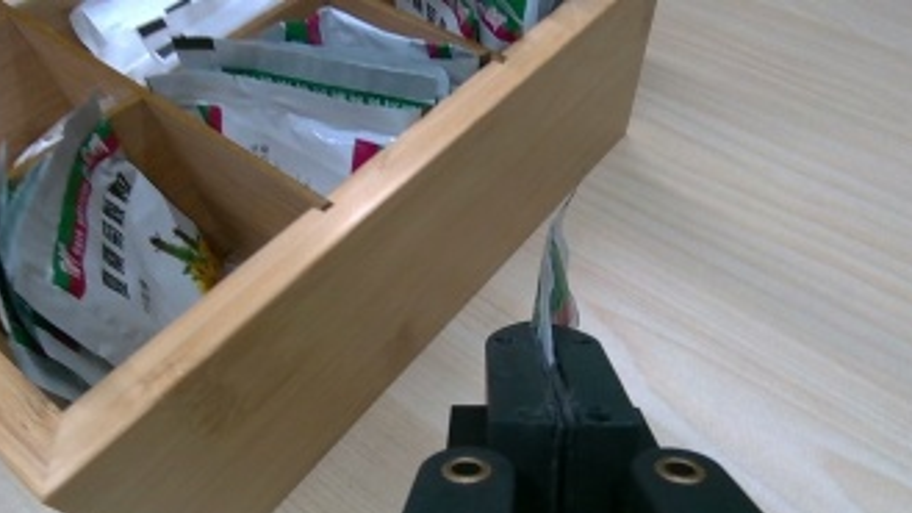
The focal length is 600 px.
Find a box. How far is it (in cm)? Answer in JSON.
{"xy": [176, 453], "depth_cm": 12.6}
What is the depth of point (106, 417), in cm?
11.1
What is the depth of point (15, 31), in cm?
18.9
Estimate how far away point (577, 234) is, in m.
0.231
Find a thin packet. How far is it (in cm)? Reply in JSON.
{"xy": [364, 76], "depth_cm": 16.1}
